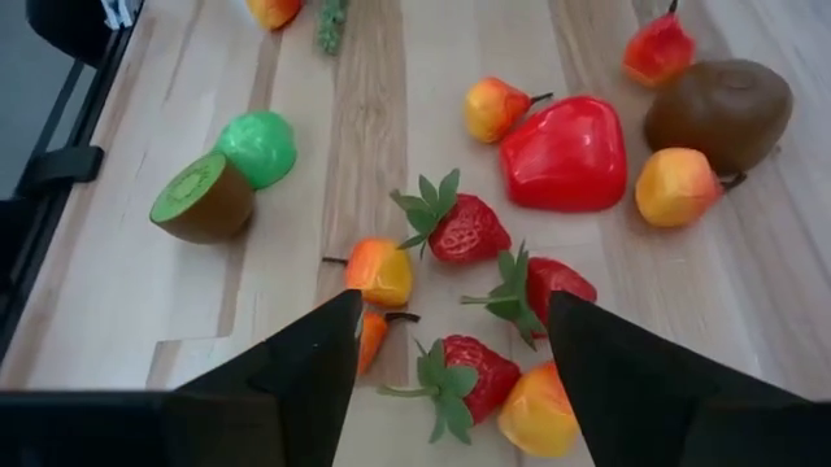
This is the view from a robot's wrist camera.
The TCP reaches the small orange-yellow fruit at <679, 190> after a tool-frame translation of 8.9 cm to the right, 1.6 cm up and 5.9 cm forward.
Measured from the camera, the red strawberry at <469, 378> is 14.2 cm away.
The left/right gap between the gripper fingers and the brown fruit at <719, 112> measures 11.1 cm to the right.
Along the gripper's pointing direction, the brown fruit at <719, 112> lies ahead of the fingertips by 7.9 cm.
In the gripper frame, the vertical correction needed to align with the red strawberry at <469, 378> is 4.0 cm down.
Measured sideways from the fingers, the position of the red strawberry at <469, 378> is 0.7 cm to the right.
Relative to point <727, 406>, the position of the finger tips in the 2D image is higher.
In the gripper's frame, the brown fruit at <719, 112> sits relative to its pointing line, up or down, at 4.3 cm up.
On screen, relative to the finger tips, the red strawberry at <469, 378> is lower.
